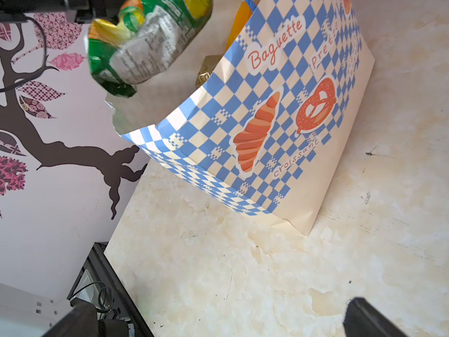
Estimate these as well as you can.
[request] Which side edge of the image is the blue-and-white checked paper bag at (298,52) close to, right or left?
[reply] right
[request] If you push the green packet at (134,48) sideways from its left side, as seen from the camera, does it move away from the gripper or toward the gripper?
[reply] toward the gripper
